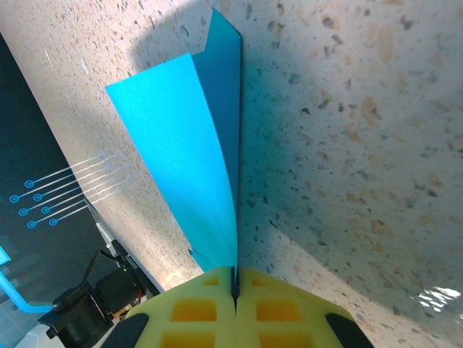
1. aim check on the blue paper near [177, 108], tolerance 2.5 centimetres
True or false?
False
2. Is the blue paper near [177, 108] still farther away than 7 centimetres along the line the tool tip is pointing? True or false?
False
